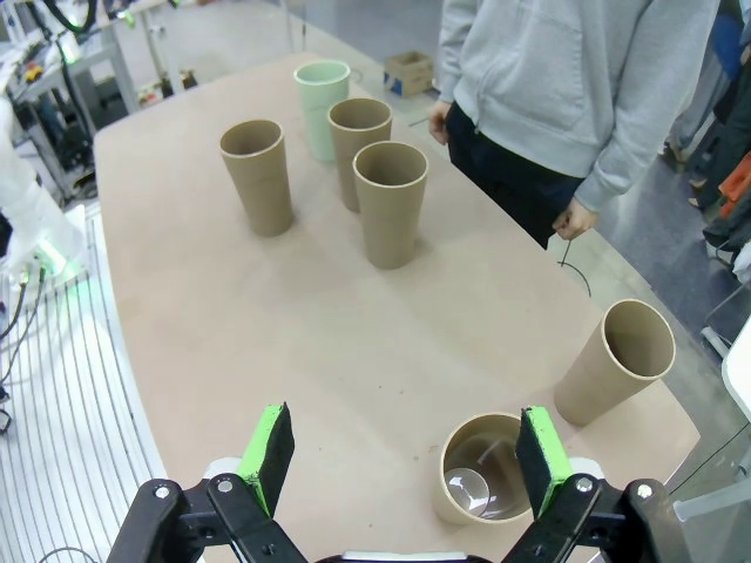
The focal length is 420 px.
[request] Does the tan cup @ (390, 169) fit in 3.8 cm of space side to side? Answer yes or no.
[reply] no
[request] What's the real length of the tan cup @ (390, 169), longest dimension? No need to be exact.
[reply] 17 cm
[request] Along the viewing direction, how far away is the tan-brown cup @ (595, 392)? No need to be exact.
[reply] 39 cm
